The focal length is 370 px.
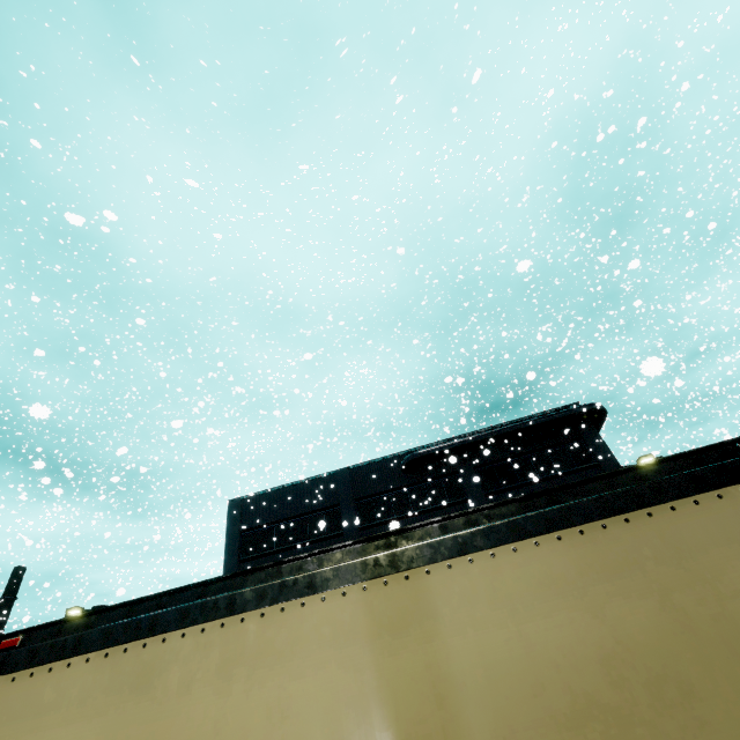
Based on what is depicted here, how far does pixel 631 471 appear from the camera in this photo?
6.95 ft

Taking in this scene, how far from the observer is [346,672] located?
1.83 meters

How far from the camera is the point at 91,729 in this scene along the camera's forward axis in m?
1.94

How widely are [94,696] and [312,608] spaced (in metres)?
1.29

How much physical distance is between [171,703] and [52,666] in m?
0.87

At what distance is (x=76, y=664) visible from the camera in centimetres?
215

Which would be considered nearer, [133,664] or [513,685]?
[513,685]

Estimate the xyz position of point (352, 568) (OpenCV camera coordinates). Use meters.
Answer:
(-0.10, 1.13, 2.11)

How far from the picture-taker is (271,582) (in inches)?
85.4

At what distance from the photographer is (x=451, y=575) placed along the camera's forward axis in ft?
6.50

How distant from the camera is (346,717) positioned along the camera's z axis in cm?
173

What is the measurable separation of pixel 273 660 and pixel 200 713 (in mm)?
418

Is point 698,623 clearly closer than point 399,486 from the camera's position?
Yes

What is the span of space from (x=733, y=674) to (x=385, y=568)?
152 centimetres

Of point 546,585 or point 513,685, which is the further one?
point 546,585

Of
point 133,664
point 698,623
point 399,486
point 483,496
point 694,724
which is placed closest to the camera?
point 694,724

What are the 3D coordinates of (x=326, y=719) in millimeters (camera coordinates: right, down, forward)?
(-204, 1648, 1743)

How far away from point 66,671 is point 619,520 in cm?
322

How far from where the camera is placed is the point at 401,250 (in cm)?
674

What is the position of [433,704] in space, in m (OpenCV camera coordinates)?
(0.29, 1.53, 1.69)

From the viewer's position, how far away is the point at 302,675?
1.87m

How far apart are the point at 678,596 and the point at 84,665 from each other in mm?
3173

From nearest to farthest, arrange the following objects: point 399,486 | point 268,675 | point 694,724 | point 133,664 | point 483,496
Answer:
point 694,724 → point 268,675 → point 133,664 → point 483,496 → point 399,486
